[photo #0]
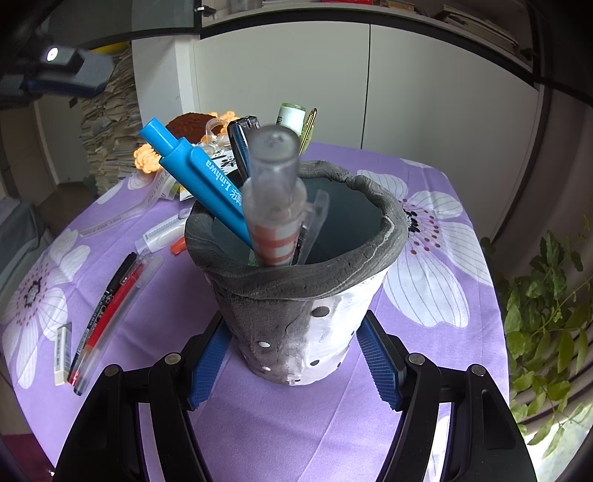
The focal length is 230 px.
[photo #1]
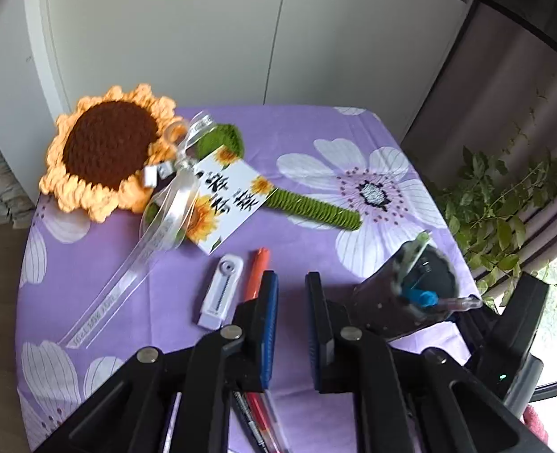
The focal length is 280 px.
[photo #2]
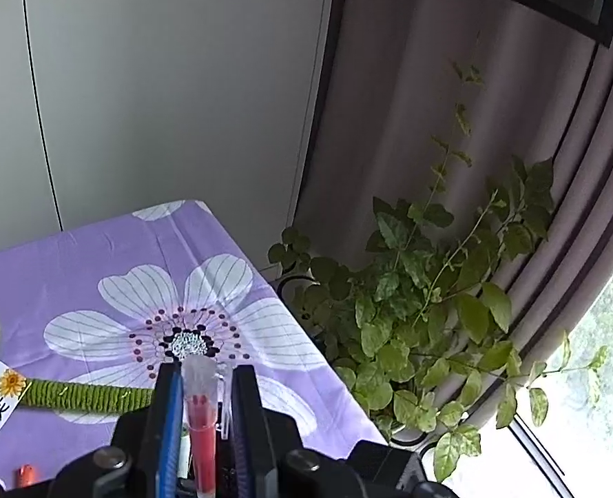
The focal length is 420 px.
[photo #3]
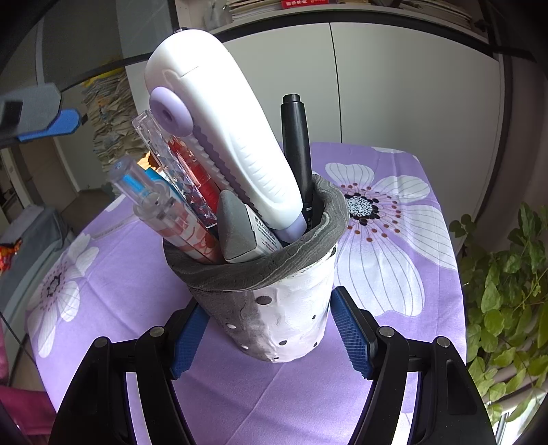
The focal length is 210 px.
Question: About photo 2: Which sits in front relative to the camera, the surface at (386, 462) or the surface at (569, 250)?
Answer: The surface at (386, 462)

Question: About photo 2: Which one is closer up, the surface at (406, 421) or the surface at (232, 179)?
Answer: The surface at (406, 421)

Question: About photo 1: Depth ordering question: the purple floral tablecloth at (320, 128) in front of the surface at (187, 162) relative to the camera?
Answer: No

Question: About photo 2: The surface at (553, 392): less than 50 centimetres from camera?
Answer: No

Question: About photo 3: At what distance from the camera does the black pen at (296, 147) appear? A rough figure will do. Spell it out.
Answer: Eight centimetres

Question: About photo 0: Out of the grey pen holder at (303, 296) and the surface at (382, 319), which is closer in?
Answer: The grey pen holder at (303, 296)

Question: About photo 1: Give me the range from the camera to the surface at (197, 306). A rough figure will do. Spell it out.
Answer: Twenty-five centimetres

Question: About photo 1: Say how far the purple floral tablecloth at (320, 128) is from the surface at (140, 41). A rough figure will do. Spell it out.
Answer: Forty-three centimetres

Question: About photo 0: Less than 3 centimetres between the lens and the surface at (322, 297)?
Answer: No

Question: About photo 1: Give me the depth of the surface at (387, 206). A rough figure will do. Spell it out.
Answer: Thirty-six centimetres

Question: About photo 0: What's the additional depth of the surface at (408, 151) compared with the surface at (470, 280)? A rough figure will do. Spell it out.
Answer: Thirty-six centimetres

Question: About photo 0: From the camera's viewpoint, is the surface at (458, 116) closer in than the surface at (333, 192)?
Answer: No

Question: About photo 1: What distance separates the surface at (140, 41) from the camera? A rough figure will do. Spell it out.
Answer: Forty-three centimetres

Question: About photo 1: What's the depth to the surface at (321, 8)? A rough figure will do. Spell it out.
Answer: Forty-six centimetres

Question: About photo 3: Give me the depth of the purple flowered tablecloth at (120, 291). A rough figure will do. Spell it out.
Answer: Eighteen centimetres

